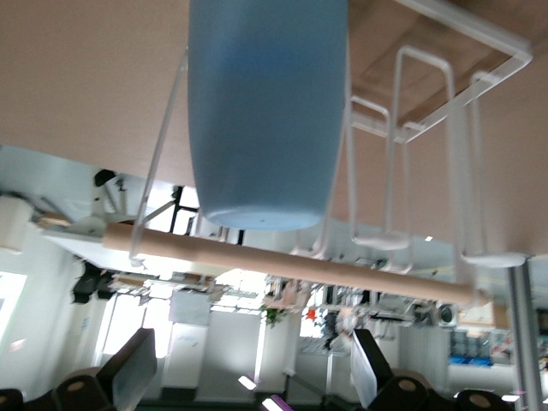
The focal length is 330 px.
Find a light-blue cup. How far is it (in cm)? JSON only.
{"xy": [265, 112], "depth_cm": 13.2}
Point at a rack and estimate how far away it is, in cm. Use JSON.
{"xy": [403, 131], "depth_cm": 33.5}
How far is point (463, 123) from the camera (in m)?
0.281
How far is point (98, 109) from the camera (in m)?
0.368
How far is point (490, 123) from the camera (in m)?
0.319
